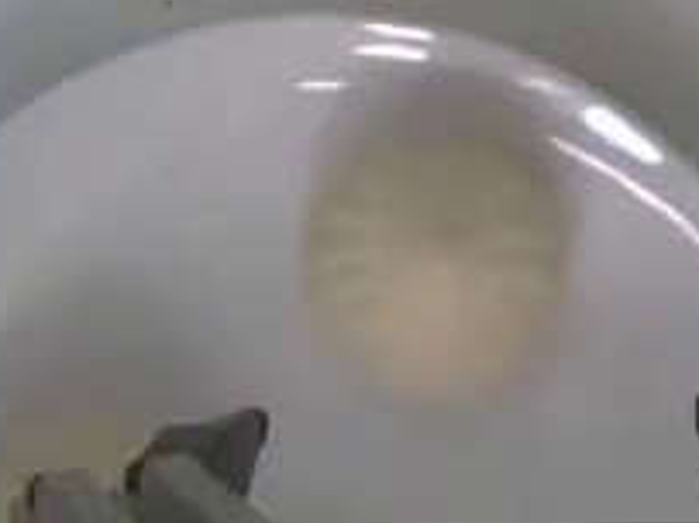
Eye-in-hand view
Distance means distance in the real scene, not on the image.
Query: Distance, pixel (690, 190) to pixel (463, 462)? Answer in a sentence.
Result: They're about 112 millimetres apart.
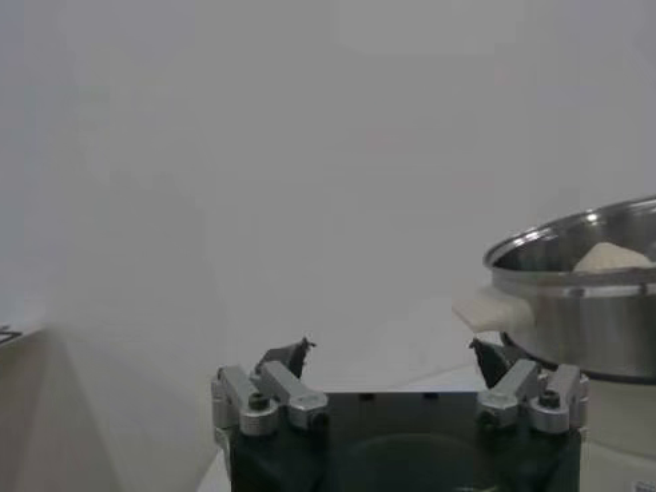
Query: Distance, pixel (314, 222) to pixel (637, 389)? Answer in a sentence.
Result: They're about 522 millimetres apart.
